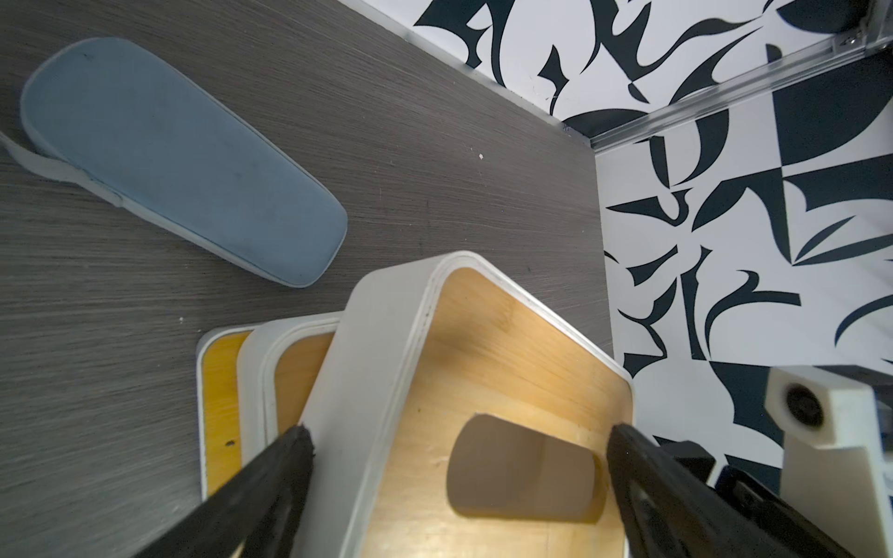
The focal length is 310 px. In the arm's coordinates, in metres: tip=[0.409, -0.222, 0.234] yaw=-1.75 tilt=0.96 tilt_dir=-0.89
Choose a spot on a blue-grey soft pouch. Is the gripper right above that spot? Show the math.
Blue-grey soft pouch: at (137, 136)
Where the gripper would land: (272, 378)
Gap right in the picture ≈ -0.095 m
Gap up in the picture ≈ 0.136 m
Picture right, in the arm's axes = (cos(yaw), sin(yaw)) = (cos(-1.75), sin(-1.75)) = (-0.178, -0.984)
Picture up, in the arm's axes = (-sin(yaw), cos(yaw)) = (0.984, -0.178)
Move = gap right × picture right + gap up × picture up = -0.095 × (-0.178, -0.984) + 0.136 × (0.984, -0.178) = (0.151, 0.069) m
New position = tip + move = (0.409, -0.222) + (0.151, 0.069) = (0.560, -0.153) m
Distance to move = √(0.151² + 0.069²) = 0.166 m
Lined up (within 0.02 m)? 0.166 ≥ 0.02, so no
